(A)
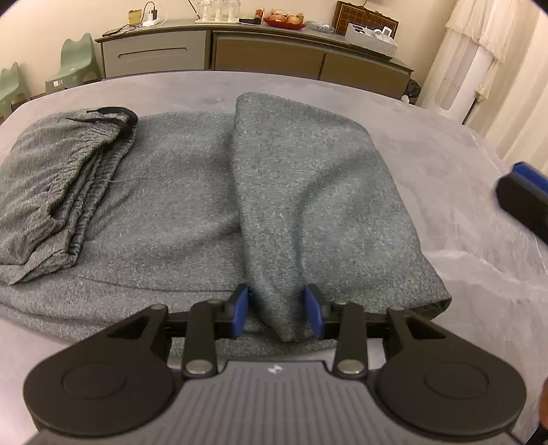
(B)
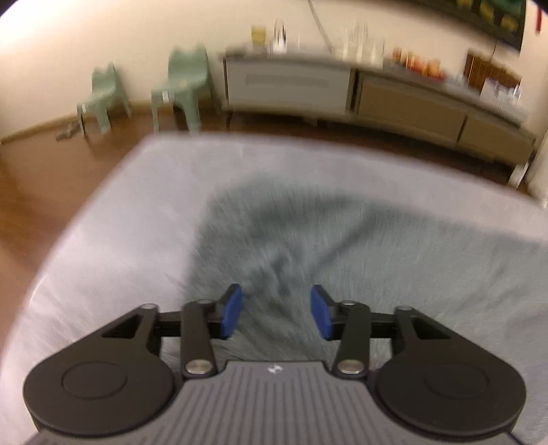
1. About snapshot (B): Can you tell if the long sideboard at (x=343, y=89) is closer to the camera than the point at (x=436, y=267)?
no
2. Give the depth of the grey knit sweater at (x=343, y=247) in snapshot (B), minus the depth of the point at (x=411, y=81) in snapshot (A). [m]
-1.163 metres
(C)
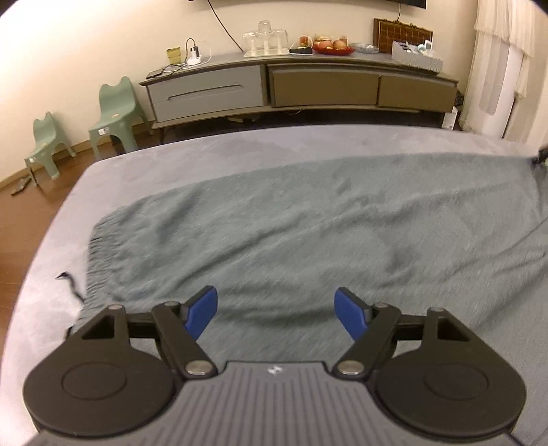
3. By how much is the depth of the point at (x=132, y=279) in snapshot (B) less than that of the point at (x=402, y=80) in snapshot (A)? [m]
0.984 metres
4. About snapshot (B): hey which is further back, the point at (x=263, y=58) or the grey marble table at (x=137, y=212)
the point at (x=263, y=58)
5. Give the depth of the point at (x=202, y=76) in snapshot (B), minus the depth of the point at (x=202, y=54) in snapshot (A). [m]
0.198 metres
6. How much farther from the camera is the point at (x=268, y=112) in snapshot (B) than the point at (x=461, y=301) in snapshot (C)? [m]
1.171 metres
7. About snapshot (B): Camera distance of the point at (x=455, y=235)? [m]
0.252 metres
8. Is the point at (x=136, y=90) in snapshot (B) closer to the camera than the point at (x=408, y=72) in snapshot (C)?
no
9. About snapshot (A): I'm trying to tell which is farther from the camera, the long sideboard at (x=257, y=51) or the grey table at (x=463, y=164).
the long sideboard
